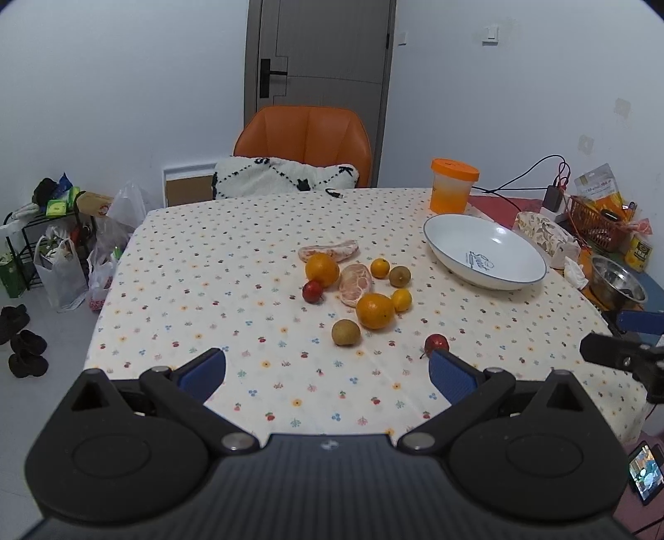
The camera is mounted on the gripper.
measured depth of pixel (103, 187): 140.3 centimeters
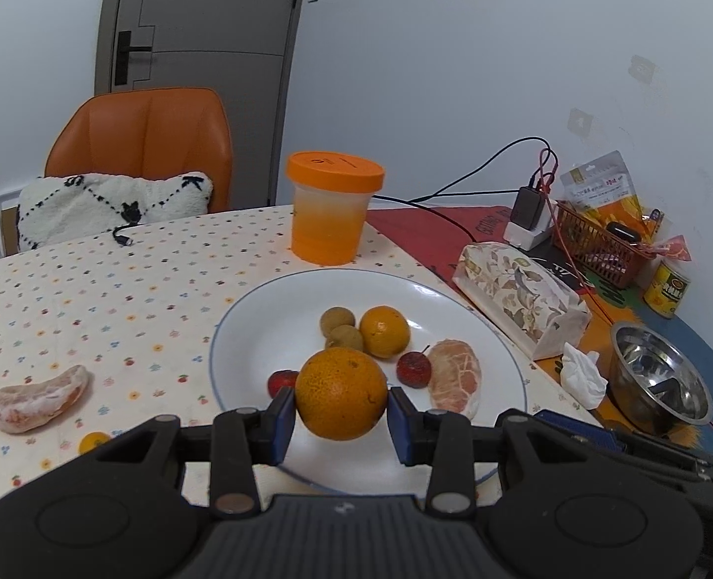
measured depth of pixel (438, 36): 85.2 centimeters
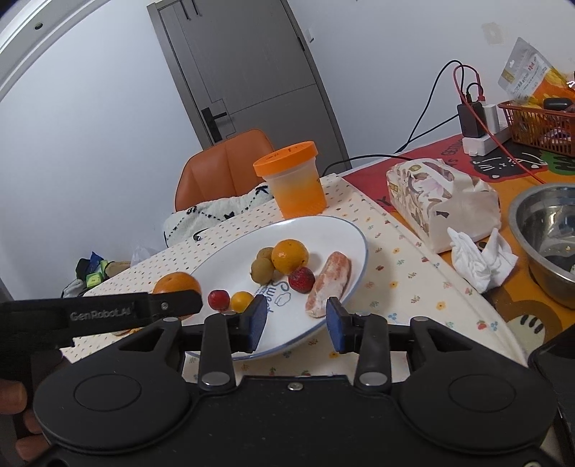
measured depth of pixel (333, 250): 27.1 centimeters
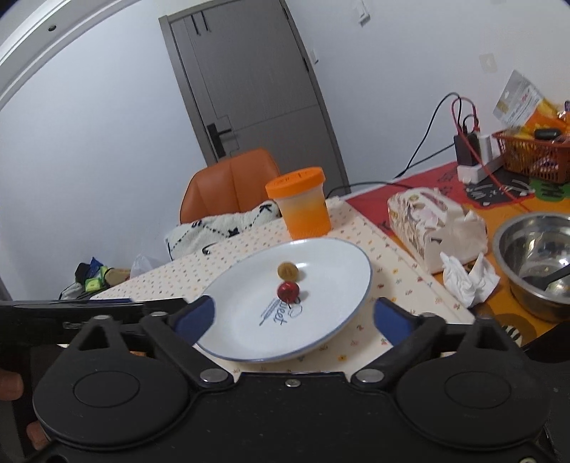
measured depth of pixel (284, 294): 28.8 centimeters
